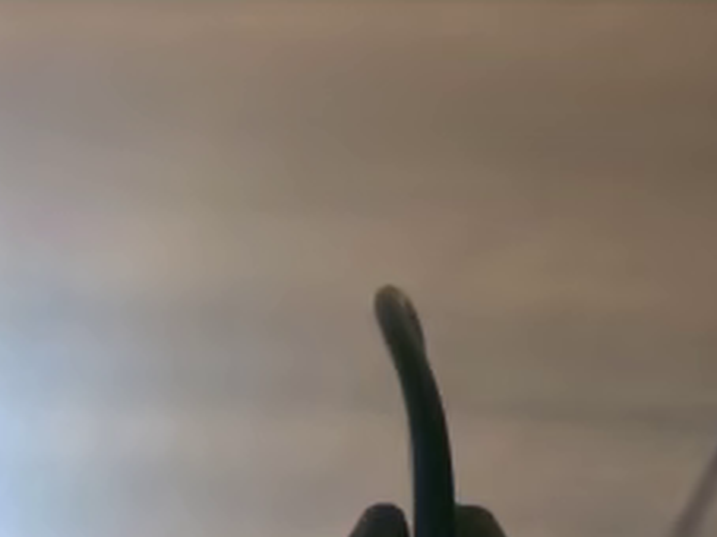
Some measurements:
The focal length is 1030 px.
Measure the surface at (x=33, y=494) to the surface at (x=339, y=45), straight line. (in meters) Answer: 0.255
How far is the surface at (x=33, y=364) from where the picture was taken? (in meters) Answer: 0.480
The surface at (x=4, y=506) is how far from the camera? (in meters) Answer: 0.457
